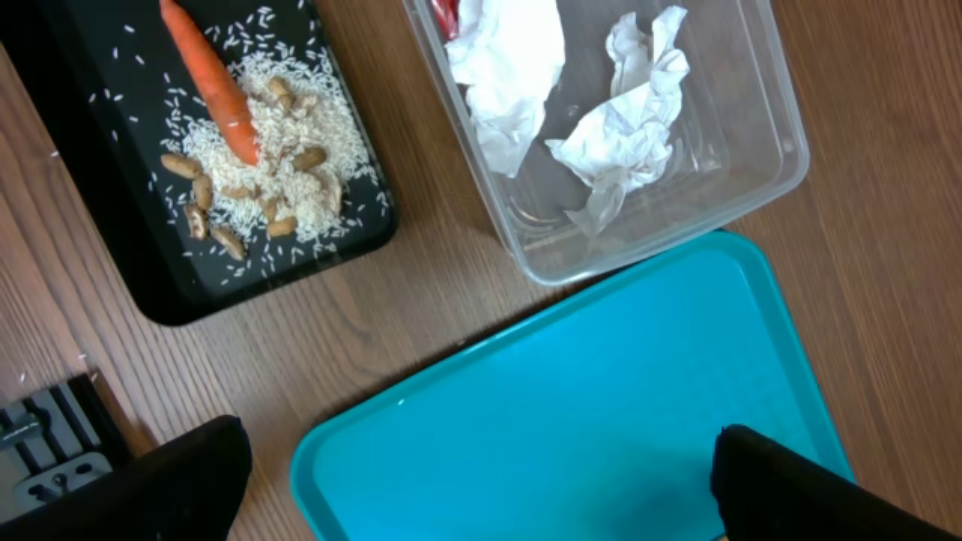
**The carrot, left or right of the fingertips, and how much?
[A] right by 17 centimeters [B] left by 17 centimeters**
[B]

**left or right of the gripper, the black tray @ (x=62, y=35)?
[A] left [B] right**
[A]

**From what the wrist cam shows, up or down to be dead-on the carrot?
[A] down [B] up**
[B]

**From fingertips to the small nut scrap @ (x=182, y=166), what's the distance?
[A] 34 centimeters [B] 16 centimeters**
[A]

